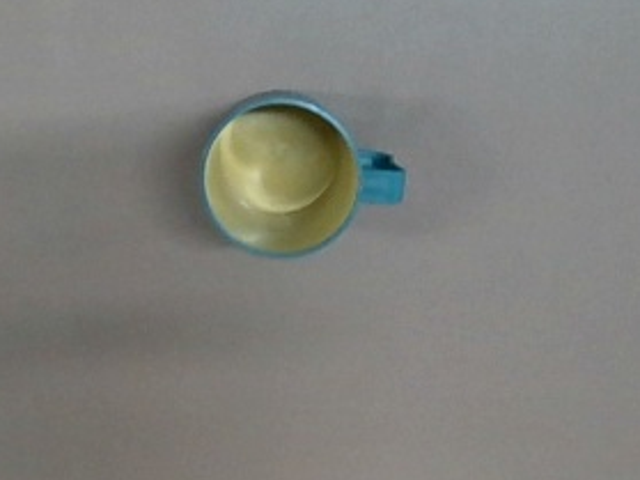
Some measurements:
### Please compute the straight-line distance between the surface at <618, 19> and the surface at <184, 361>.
330mm

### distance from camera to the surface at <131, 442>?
579mm

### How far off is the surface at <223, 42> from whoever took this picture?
524mm

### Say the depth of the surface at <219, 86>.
529mm

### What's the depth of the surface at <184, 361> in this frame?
568mm

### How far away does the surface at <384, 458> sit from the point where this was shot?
590mm

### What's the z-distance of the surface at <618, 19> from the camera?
532mm

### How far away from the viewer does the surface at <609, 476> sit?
599mm

